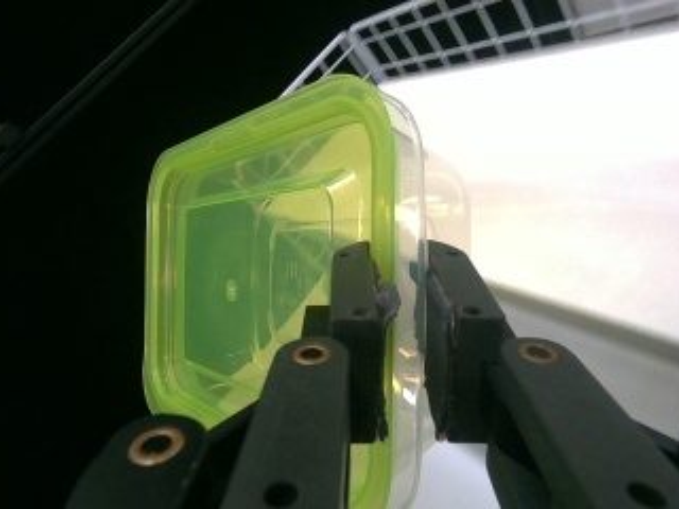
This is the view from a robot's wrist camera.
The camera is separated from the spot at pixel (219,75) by 112.2 cm.
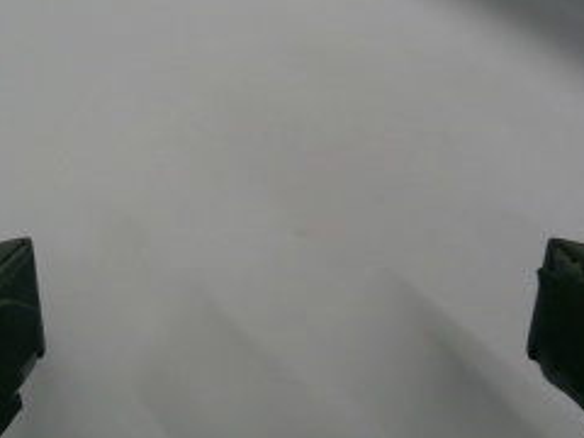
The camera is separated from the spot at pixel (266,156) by 14.4 cm.
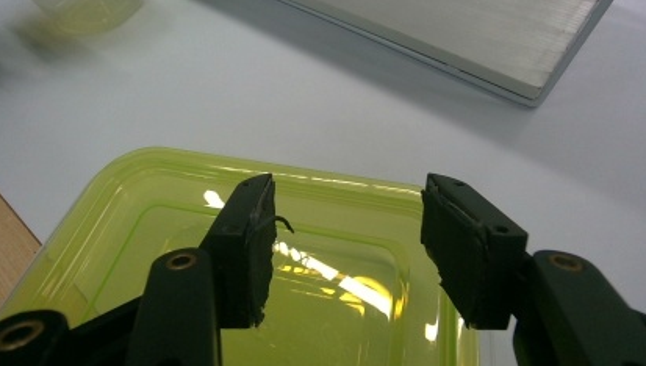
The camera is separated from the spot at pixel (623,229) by 17.5 cm.
